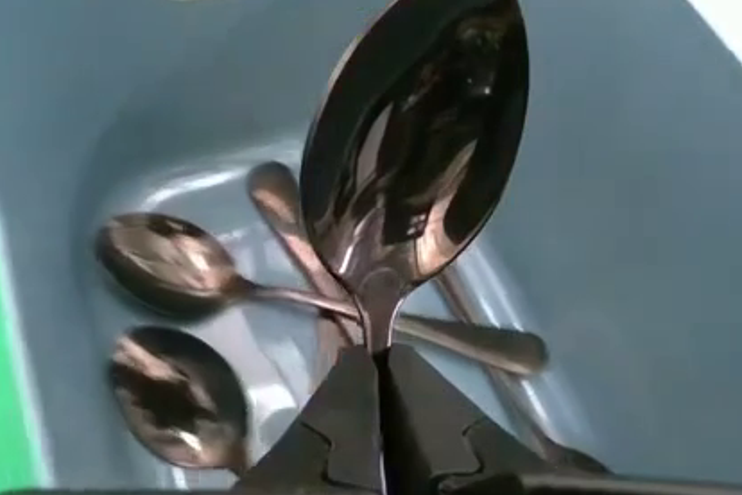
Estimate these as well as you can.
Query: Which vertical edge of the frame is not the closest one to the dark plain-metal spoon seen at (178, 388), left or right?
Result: right
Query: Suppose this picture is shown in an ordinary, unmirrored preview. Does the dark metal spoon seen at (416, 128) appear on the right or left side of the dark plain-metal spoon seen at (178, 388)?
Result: right
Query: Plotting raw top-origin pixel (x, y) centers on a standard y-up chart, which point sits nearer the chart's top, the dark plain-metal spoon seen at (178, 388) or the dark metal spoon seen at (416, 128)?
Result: the dark plain-metal spoon
